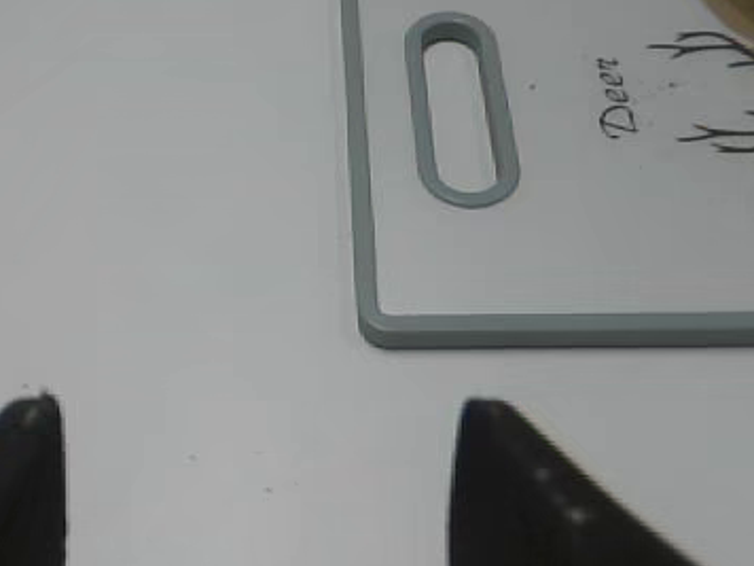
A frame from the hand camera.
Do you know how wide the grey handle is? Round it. About 4 cm, judging by the image.
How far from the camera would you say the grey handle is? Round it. It's roughly 47 cm from the lens.
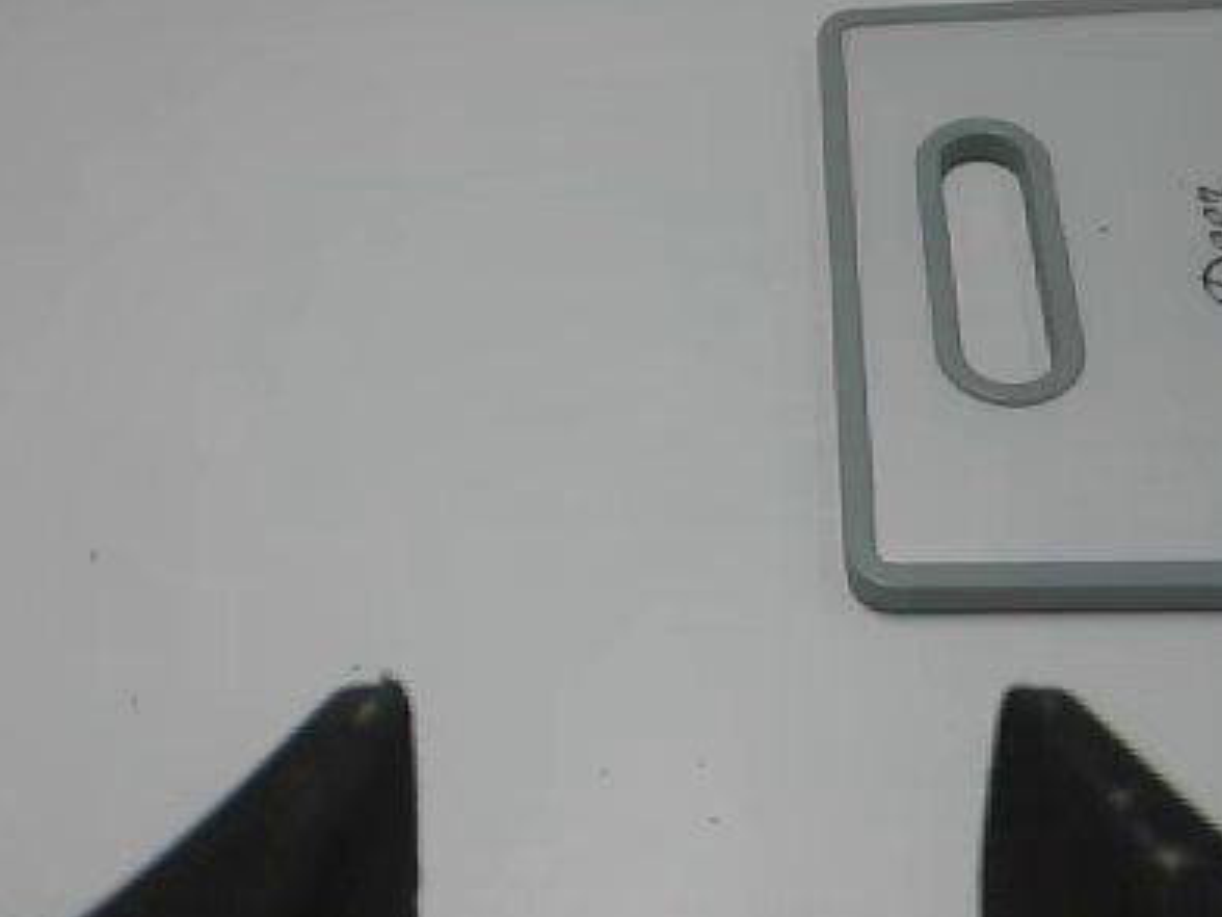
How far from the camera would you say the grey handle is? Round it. It's roughly 47 cm from the lens.
